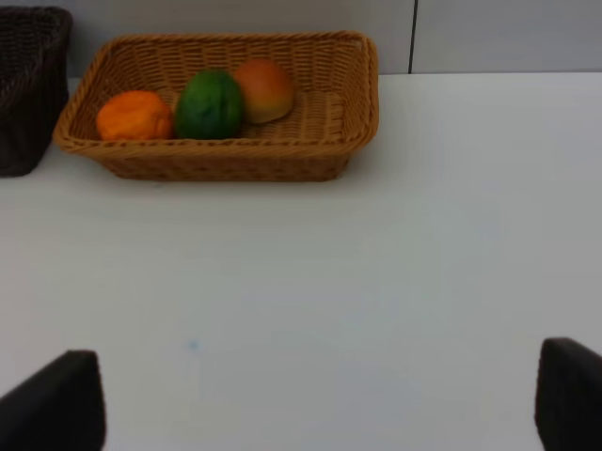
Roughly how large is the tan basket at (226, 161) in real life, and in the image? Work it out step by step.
Real size ≈ 28.9 cm
Opposite edges: (66, 106), (378, 106)
Apparent size = 378 − 66 = 312 px
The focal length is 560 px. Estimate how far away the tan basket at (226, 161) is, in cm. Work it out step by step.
Distance = focal length × real size ÷ apparent size = 560 × 28.9 ÷ 312 = 51.9 cm
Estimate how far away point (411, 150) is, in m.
0.564
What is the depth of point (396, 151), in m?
0.565
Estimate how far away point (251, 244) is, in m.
0.494
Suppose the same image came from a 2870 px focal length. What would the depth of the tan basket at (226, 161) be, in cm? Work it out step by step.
Distance = focal length × real size ÷ apparent size = 2870 × 28.9 ÷ 312 = 265.8 cm
